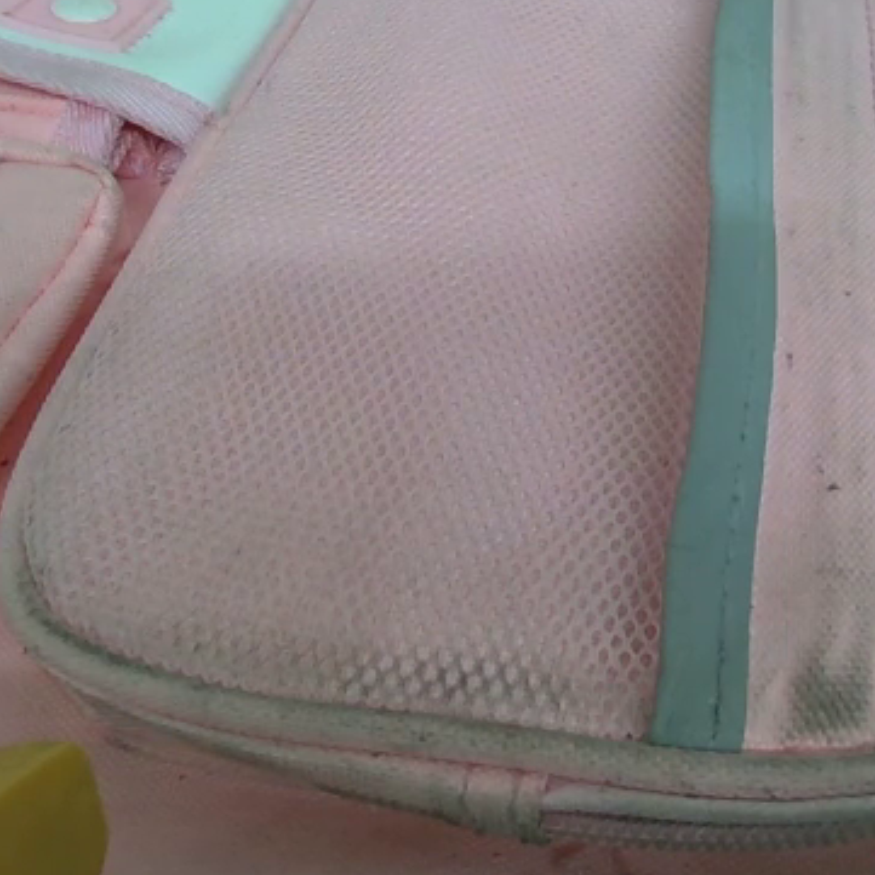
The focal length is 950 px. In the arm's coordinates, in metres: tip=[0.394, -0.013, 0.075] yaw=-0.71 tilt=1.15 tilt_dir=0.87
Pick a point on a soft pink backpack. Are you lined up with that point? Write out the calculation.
Soft pink backpack: pixel (832, 498)
Going straight down, the gripper lands at: (572, 794)
Offset right in the image ≈ 0.032 m
Offset up in the image ≈ 0.034 m
Image right, in the arm's axes = (cos(yaw), sin(yaw)) = (cos(-0.71), sin(-0.71)) = (0.758, -0.652)
Image up, in the arm's axes = (-sin(yaw), cos(yaw)) = (0.652, 0.758)
Move = offset right × image right + offset up × image up = 0.032 × (0.758, -0.652) + 0.034 × (0.652, 0.758) = (0.046, 0.005) m
Goal = tip + move = (0.394, -0.013) + (0.046, 0.005) = (0.440, -0.008) m
Distance to move = √(0.046² + 0.005²) = 0.046 m
Lined up (within 0.02 m)? 0.046 ≥ 0.02, so no
